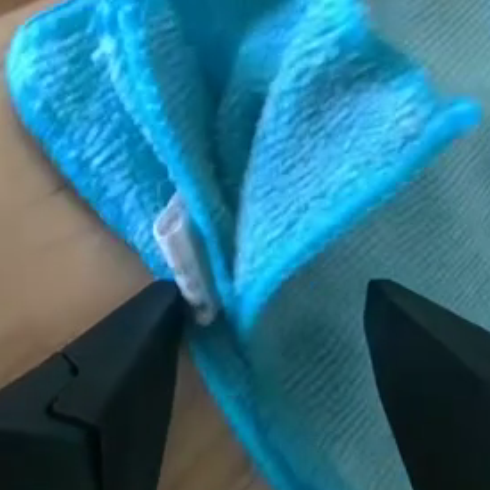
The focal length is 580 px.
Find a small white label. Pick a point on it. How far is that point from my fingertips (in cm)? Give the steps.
Where the fingertips would meet: at (282, 309), depth ~ 11.0 cm
Small white label: at (184, 261), depth ~ 9.2 cm
Ahead = object depth - fingertip depth = 9.2 - 11.0 = -1.8 cm
Right of the fingertips ~ -1.7 cm
Down from the fingertips ~ -1.1 cm
Total distance = sqrt(ahead**2 + right**2 + down**2) = sqrt((-1.8)**2 + (-1.7)**2 + (-1.1)**2) = 2.7 cm
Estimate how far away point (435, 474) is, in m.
0.080
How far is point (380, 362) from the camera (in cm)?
9.8
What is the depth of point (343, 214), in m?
0.084
